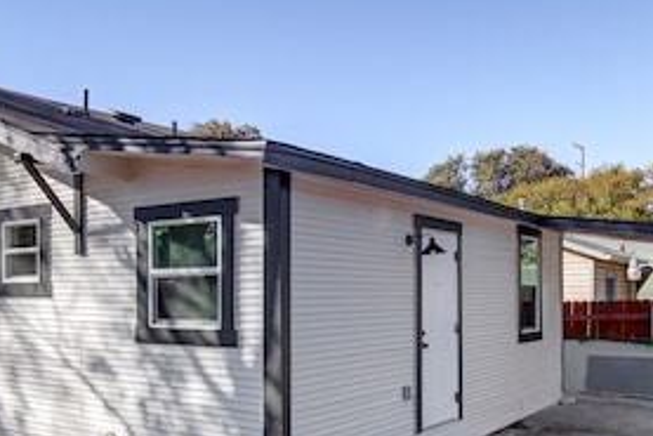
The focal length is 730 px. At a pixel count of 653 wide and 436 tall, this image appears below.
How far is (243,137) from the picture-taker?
5323mm

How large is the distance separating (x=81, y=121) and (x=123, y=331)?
3644mm

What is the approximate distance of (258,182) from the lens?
218 inches

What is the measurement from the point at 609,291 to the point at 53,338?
19.0m

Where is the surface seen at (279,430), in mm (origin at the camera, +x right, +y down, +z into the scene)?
(-362, 1574, 5291)

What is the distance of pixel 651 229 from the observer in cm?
918

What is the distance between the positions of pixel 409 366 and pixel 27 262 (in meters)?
3.93

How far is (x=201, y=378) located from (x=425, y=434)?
2963 millimetres

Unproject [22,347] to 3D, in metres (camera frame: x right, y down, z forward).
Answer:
(-2.98, 1.26, 6.68)

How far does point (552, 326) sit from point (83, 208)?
7912 mm

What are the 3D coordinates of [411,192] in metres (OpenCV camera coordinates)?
(0.74, -0.22, 7.05)

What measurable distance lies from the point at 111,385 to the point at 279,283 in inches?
74.8

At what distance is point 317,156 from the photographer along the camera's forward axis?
5.71 m

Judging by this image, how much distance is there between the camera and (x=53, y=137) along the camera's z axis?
555 cm

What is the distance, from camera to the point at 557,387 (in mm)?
11985

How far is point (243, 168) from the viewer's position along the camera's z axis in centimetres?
562

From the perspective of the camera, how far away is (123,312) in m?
6.04

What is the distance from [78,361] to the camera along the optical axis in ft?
20.6
